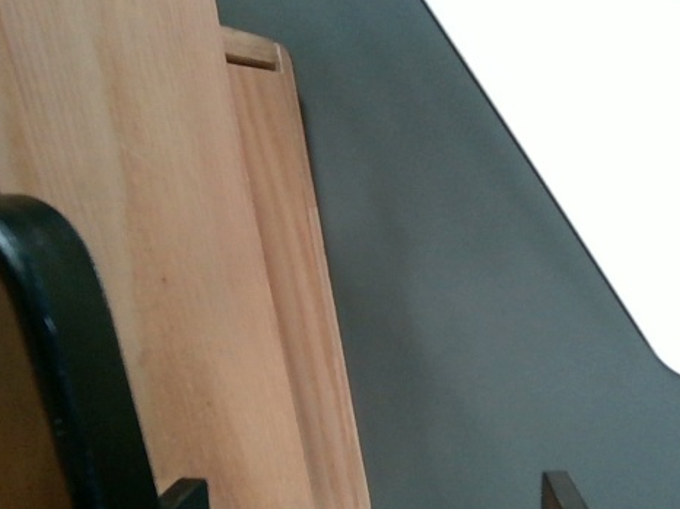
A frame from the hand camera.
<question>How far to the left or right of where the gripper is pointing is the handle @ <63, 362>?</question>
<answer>My estimate is 0.043 metres left.</answer>
